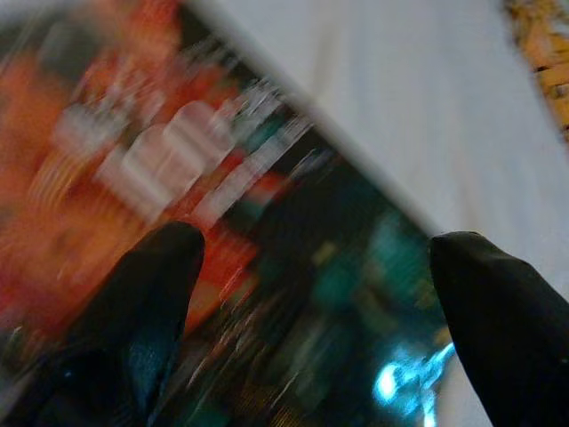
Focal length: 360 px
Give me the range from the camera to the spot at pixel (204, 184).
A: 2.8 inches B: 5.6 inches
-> B
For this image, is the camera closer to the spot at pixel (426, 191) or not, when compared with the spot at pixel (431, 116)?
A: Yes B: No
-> A
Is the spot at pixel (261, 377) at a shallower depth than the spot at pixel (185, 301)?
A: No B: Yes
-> A
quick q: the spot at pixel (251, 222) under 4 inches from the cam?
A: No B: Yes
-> A
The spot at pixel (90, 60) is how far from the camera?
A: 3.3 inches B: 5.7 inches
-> B
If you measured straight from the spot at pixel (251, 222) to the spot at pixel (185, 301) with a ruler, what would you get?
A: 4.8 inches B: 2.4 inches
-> B
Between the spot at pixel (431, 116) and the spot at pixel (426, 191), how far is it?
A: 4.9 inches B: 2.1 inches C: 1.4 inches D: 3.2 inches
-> D
